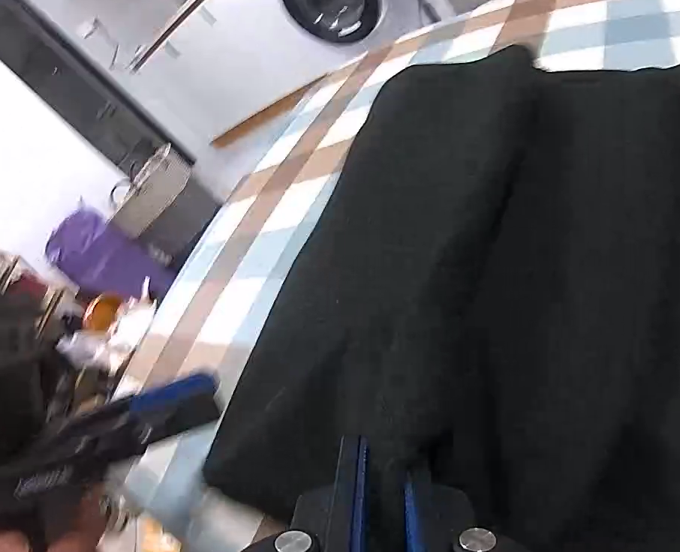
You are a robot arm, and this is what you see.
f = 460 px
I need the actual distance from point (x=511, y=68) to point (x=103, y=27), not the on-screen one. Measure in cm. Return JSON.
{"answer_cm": 372.4}
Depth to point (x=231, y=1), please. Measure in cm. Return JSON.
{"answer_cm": 221.6}
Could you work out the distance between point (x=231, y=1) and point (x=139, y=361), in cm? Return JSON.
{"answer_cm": 242.3}
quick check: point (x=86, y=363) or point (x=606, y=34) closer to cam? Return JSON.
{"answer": "point (x=606, y=34)"}
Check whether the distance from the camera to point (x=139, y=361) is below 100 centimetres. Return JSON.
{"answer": true}
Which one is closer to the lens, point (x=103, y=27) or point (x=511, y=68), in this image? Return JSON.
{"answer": "point (x=511, y=68)"}
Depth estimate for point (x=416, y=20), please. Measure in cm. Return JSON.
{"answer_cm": 189.9}
